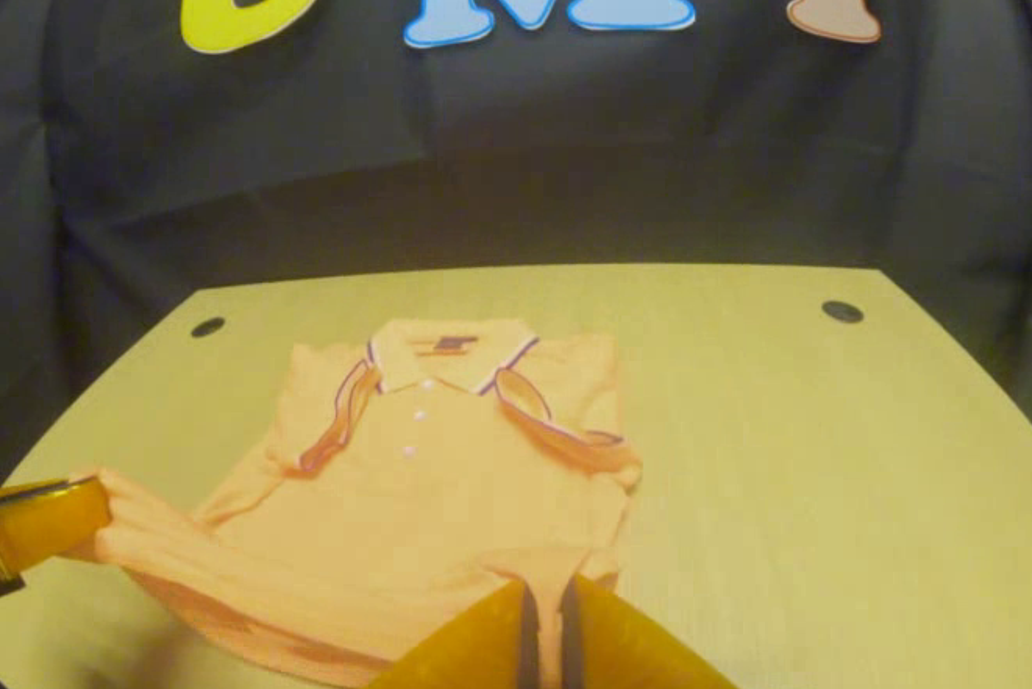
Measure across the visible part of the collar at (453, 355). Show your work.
Real span ≈ 15.1 cm
Edge pixels: (367, 357), (520, 355)
Apparent span = √((520 - 367)² + (357 - 355)²) = 153 px
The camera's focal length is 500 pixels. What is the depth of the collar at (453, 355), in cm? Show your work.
Distance = focal length × real span / apparent span = 500 × 15.1 / 153 = 49.3 cm
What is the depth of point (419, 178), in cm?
59.3
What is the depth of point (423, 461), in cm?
36.1
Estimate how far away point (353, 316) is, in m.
0.56
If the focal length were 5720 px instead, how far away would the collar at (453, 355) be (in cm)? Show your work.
Distance = focal length × real span / apparent span = 5720 × 15.1 / 153 = 564.5 cm
